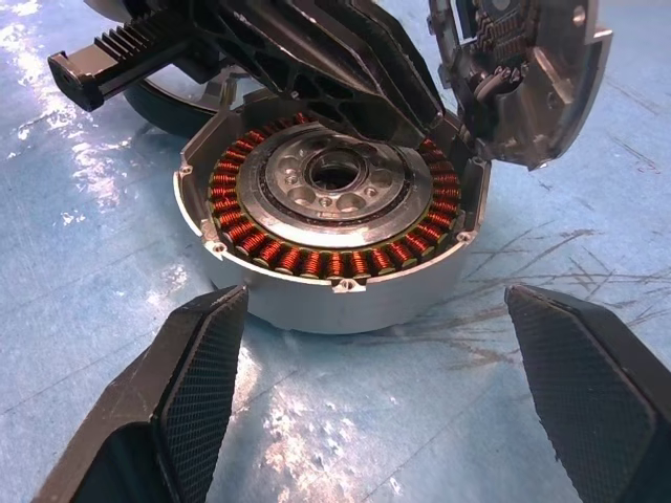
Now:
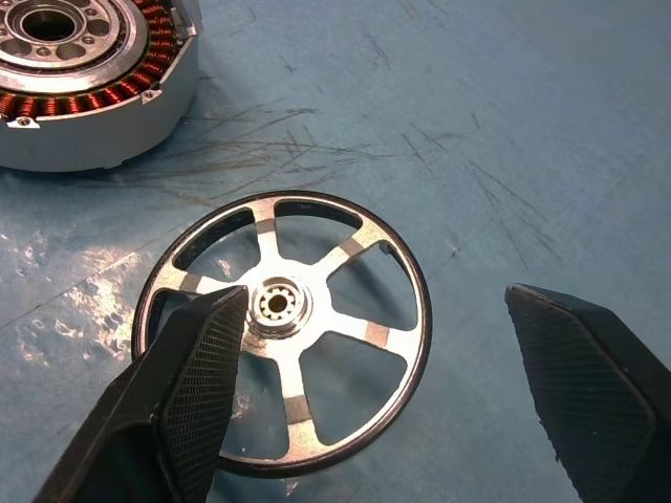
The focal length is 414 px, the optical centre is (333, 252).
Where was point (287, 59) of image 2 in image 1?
[538, 176]
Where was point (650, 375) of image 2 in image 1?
on the gripper
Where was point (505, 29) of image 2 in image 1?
out of view
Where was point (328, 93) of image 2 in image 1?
[600, 209]
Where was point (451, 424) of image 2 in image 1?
out of view
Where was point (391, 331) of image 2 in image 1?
out of view
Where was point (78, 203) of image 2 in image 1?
[362, 366]
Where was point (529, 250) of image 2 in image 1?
out of view
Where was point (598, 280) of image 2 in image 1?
out of view
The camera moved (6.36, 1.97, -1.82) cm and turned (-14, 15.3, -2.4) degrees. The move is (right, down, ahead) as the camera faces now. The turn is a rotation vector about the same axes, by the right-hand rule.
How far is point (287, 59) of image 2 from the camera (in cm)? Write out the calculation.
Match in image 1: (538, 176)
Lens distortion: small
Corrected for the turn = (538, 176) rotated by (14, -15.3, 2.4) degrees = (428, 83)
Parallax in x = 428 - 287 = 141 px
Pixels from centre = 428 - 333 = 95 px
Depth = (focal length * move right - pixels from centre * move ahead) / parallax = (414 * 6.36 - 95 * (-1.82)) / 141 = (2633.04 - (-172.9)) / 141 = 2805.94 / 141 = 19.9 cm
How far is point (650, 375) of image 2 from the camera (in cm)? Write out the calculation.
Match in image 1: it moves with the camera, so can't triangulate
Estimated depth ~ 6.3 cm
